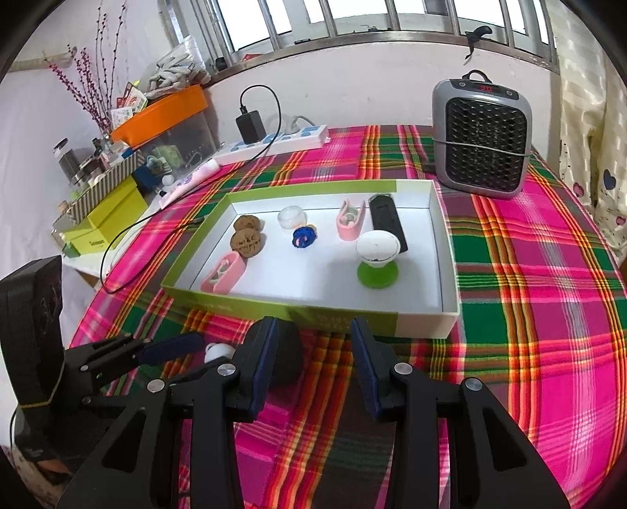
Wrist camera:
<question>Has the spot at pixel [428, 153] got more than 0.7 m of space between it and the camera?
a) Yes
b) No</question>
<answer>b) No</answer>
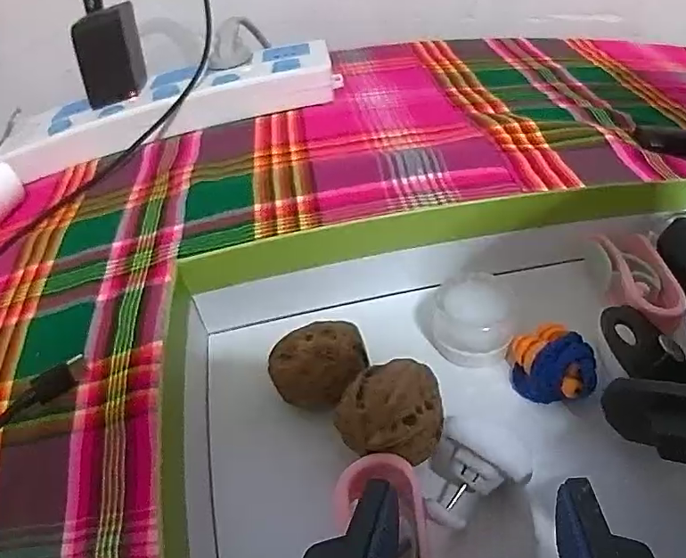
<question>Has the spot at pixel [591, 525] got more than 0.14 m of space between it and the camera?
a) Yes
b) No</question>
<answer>b) No</answer>
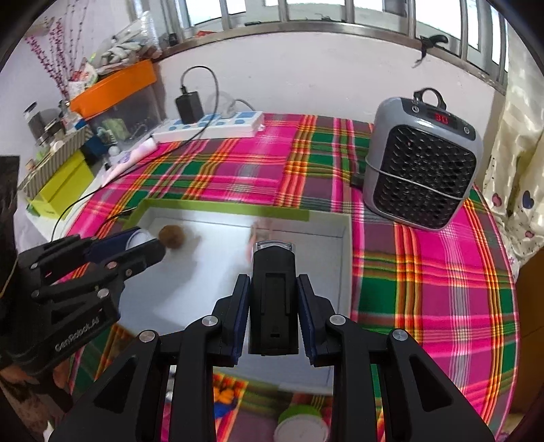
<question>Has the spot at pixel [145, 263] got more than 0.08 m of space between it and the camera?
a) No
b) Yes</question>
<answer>b) Yes</answer>
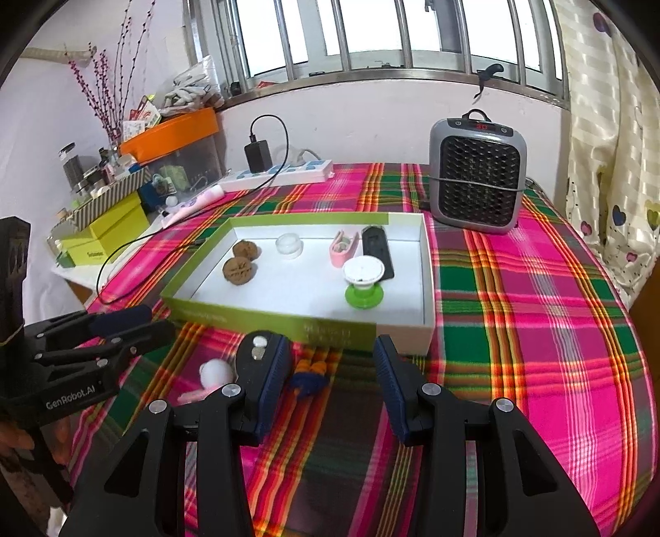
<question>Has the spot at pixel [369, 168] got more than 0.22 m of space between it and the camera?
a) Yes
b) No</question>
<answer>a) Yes</answer>
